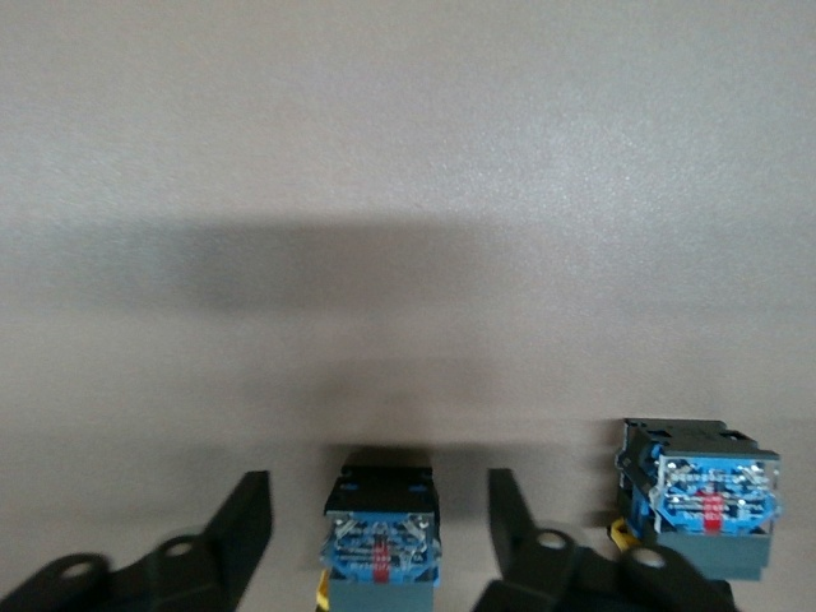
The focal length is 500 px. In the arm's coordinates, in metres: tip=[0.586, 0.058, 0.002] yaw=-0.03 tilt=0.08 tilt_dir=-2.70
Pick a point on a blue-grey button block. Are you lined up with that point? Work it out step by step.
Blue-grey button block: pixel (384, 542)
Going straight down, the gripper lands at: (378, 487)
Gap right in the image ~ 0.004 m
Gap up in the image ~ -0.006 m
Image right, in the arm's axes = (cos(yaw), sin(yaw)) = (cos(-0.03), sin(-0.03)) = (1.000, -0.030)
Image up, in the arm's axes = (-sin(yaw), cos(yaw)) = (0.030, 1.000)
Move = gap right * image right + gap up * image up = 0.004 * (1.000, -0.030) + (-0.006) * (0.030, 1.000) = (0.004, -0.006) m
Goal = tip + move = (0.586, 0.058) + (0.004, -0.006) = (0.590, 0.052) m
Length of the move = sqrt(0.004**2 + (-0.006)**2) = 0.007 m
Lined up (within 0.02 m)? 0.007 < 0.02, so yes
